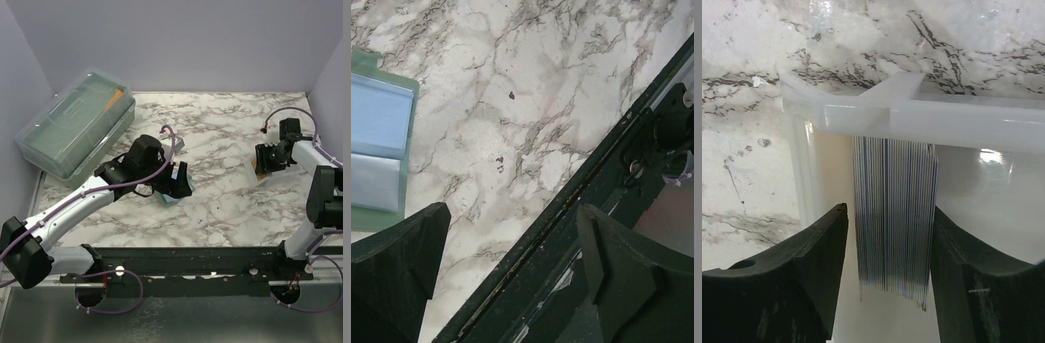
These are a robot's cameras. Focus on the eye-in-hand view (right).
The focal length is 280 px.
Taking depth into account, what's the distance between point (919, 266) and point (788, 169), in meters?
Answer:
0.107 meters
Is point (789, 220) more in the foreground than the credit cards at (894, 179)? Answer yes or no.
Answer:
no
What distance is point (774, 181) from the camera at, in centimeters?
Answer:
19.3 centimeters
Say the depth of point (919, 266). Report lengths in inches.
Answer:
5.0 inches
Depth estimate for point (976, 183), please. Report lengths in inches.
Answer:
6.3 inches
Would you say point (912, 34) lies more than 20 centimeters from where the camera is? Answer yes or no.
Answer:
no
